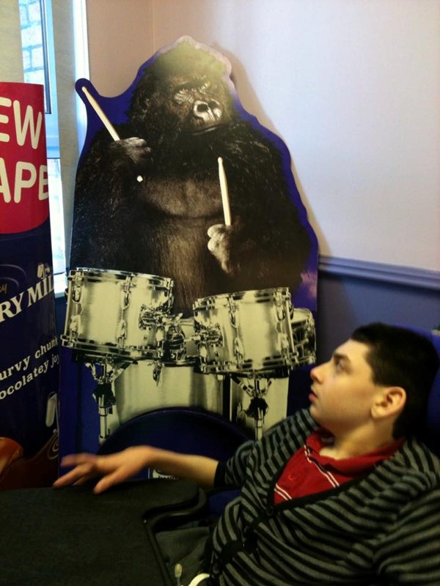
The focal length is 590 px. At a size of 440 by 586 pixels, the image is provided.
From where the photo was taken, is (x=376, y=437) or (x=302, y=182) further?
(x=302, y=182)

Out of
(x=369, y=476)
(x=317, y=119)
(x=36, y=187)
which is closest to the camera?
(x=369, y=476)

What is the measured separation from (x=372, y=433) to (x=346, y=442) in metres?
0.05

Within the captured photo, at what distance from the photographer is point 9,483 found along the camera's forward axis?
4.59ft

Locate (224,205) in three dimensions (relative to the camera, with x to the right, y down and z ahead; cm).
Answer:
(1, -25, 168)

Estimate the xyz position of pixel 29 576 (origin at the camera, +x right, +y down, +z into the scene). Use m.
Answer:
(-0.27, 0.41, 0.85)

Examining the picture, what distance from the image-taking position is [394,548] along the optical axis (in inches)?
31.7

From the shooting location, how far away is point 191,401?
1717 mm

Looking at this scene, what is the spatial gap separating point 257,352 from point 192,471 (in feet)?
1.83

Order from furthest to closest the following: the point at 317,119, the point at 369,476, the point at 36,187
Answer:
the point at 317,119, the point at 36,187, the point at 369,476

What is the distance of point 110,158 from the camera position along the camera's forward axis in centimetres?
174

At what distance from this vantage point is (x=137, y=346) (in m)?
1.72

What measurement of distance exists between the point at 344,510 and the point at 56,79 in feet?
4.75

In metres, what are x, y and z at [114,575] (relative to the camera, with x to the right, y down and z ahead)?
(-0.15, 0.41, 0.86)

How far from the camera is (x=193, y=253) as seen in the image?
1698 mm

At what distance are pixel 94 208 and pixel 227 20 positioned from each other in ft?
2.24

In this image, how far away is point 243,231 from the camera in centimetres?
167

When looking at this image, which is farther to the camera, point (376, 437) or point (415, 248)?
point (415, 248)

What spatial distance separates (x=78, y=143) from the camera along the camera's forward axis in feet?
6.01

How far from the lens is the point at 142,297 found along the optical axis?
67.6 inches

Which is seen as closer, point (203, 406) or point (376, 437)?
point (376, 437)

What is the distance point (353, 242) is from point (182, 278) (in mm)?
488

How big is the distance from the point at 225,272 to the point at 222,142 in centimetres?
37
